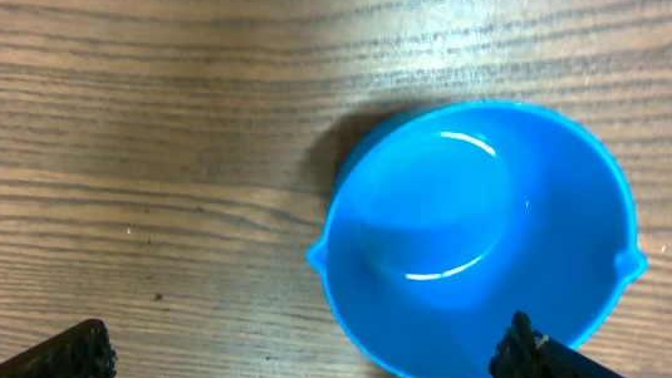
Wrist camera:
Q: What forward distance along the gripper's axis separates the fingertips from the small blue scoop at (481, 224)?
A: 68mm ahead.
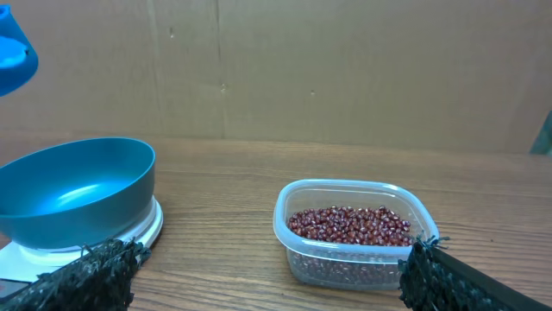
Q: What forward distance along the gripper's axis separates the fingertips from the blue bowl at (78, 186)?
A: 248mm ahead.
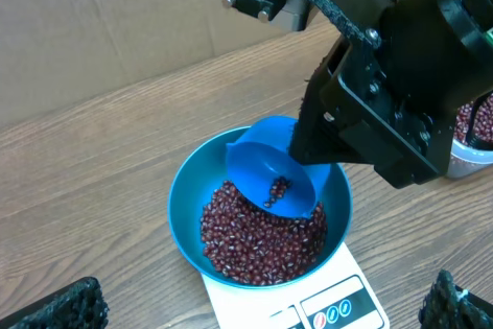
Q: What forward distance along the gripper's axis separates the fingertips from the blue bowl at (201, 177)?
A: 249mm ahead.
